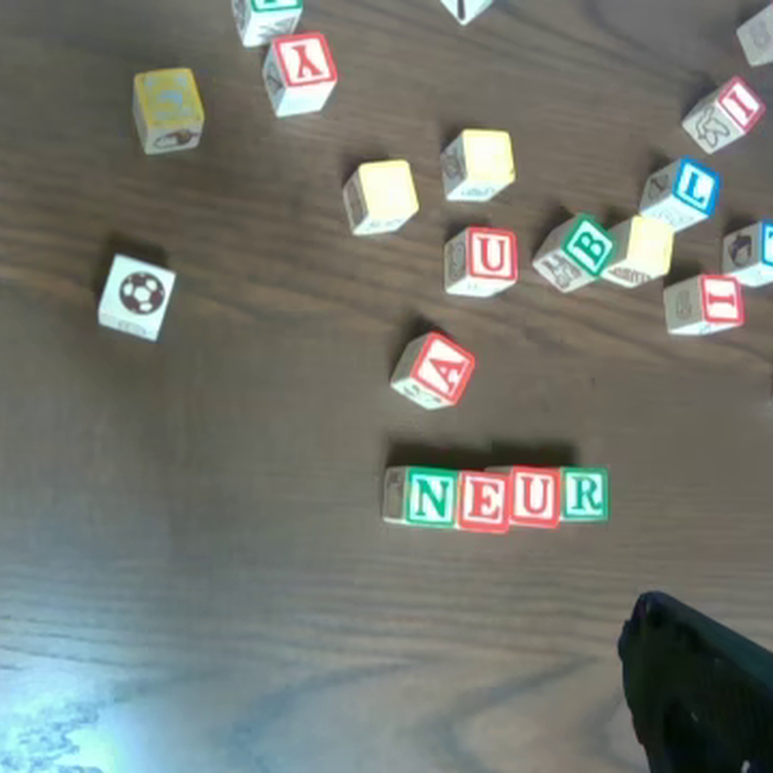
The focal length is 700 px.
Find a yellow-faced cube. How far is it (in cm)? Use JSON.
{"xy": [168, 108], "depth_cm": 35.4}
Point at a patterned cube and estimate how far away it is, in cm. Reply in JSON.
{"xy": [479, 157], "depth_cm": 39.4}
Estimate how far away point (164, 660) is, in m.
0.345
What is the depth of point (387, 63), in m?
0.425
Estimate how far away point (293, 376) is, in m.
0.381
